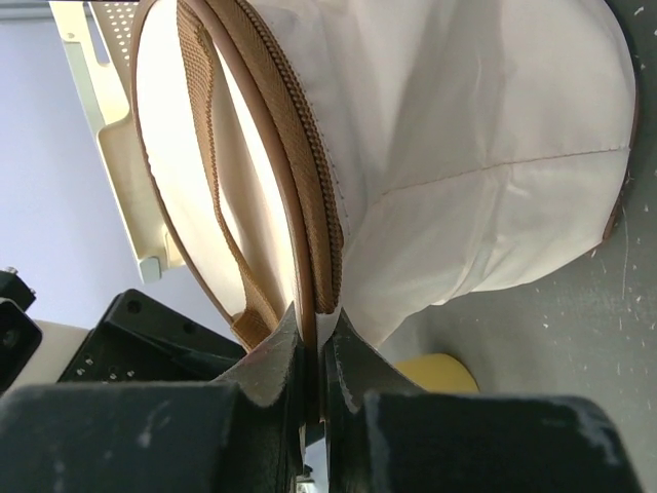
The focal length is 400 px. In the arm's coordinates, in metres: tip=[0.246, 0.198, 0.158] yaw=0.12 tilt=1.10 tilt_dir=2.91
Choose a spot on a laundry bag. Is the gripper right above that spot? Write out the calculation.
Laundry bag: at (380, 159)
Where the gripper would land: (562, 220)
Error right in the image ≈ 0.011 m, after correcting for the viewing angle (in raw pixels, the point is left of the landing spot)
Error up in the image ≈ 0.057 m
Image right, in the arm's axes = (cos(yaw), sin(yaw)) = (cos(0.12), sin(0.12)) = (0.993, 0.120)
Image up, in the arm's axes = (-sin(yaw), cos(yaw)) = (-0.120, 0.993)
Move = error right × image right + error up × image up = 0.011 × (0.993, 0.120) + 0.057 × (-0.120, 0.993) = (0.004, 0.058) m
New position = tip + move = (0.246, 0.198) + (0.004, 0.058) = (0.250, 0.256) m
Length of the move = √(0.004² + 0.058²) = 0.058 m
Lined up (within 0.02 m)? 0.058 ≥ 0.02, so no
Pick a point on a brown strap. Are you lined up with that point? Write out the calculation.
Brown strap: at (201, 81)
Where the gripper would land: (562, 220)
Error right in the image ≈ -0.047 m
Error up in the image ≈ 0.072 m
Image right, in the arm's axes = (cos(yaw), sin(yaw)) = (cos(0.12), sin(0.12)) = (0.993, 0.120)
Image up, in the arm's axes = (-sin(yaw), cos(yaw)) = (-0.120, 0.993)
Move = error right × image right + error up × image up = -0.047 × (0.993, 0.120) + 0.072 × (-0.120, 0.993) = (-0.055, 0.066) m
New position = tip + move = (0.246, 0.198) + (-0.055, 0.066) = (0.191, 0.264) m
Length of the move = √((-0.055)² + 0.066²) = 0.086 m
Lined up (within 0.02 m)? 0.086 ≥ 0.02, so no
